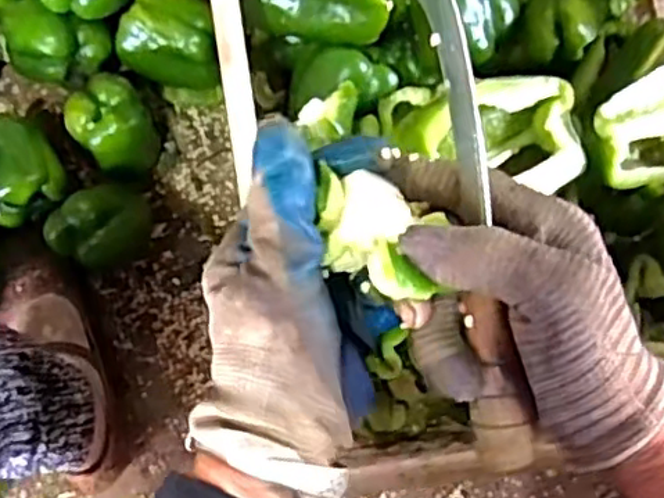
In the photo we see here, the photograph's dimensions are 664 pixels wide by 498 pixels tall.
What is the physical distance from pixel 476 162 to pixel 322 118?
0.852ft

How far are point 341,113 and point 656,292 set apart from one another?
257 mm

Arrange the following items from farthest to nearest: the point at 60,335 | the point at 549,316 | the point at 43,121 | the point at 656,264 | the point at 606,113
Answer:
the point at 43,121 → the point at 60,335 → the point at 656,264 → the point at 606,113 → the point at 549,316

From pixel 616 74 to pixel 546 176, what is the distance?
0.140 meters

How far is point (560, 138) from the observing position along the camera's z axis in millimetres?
485

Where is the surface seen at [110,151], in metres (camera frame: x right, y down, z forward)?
(-0.187, -0.082, 0.673)

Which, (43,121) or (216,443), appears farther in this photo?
(43,121)

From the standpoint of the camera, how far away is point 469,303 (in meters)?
0.315

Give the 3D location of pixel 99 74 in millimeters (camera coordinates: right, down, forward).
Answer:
(-203, -153, 698)

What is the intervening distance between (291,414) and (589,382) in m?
0.110

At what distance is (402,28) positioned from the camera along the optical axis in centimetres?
62.0

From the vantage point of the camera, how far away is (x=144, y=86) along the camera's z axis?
770 mm

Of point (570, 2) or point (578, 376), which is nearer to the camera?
point (578, 376)

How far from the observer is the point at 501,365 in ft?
1.012

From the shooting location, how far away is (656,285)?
556mm

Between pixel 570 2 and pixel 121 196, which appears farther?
pixel 121 196

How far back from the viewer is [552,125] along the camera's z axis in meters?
0.486

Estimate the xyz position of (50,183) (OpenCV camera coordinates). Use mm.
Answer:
(-242, -56, 687)

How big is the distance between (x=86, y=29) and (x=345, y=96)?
0.266 m

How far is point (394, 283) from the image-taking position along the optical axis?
298 mm

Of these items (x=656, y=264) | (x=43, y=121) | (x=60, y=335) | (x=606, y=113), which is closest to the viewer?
(x=606, y=113)

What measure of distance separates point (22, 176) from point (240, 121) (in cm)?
28.0

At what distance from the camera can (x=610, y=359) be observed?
0.282m
